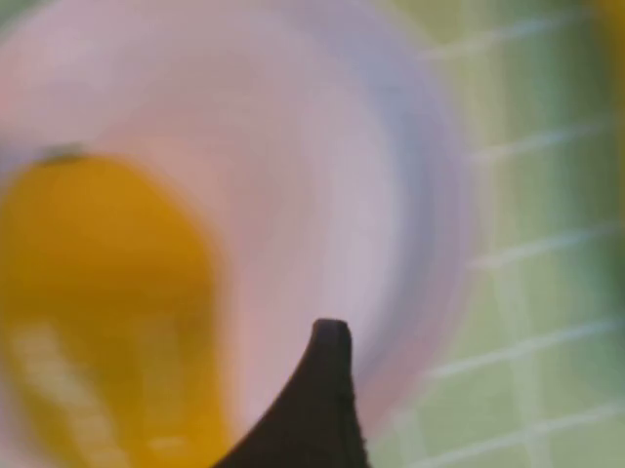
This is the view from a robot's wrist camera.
The plate at column 322, row 194 appears at a camera distance of 20.7 centimetres.
When point column 217, row 436 and point column 620, row 382 are compared by distance to the camera, the closer is point column 217, row 436.
distance from the plate at column 322, row 194 to point column 217, row 436 is roughly 8.8 centimetres
Point column 368, row 210 has a depth from the camera of 20.8 centimetres.
The estimated distance from point column 372, row 138 to point column 368, row 210 is 2.5 centimetres.
As the crow flies, point column 446, row 125 to point column 614, row 127 is 5.9 centimetres.
